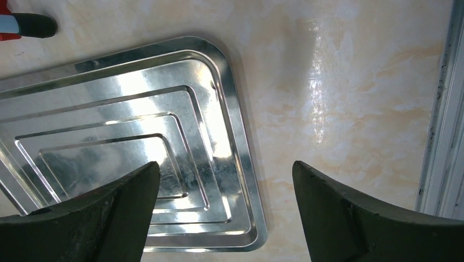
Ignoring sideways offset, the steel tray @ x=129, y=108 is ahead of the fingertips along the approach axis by 9.3cm.
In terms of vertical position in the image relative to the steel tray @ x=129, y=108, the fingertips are further down.
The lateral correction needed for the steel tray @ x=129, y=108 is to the left.
